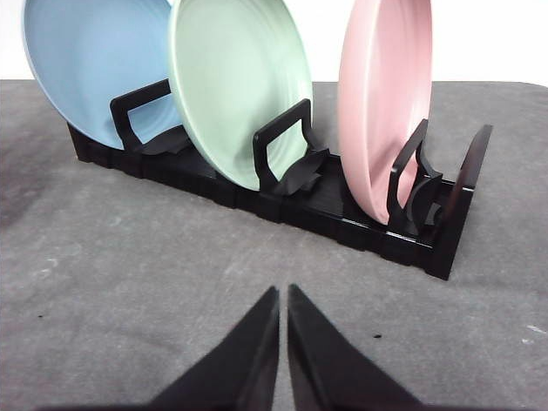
Let me know the depth of the surface at (0, 40). (in centimeters)
The surface at (0, 40) sits about 68.0 cm away.
Locate a pink plate and estimate the distance from the camera (centimeters).
(383, 101), 34.4 cm
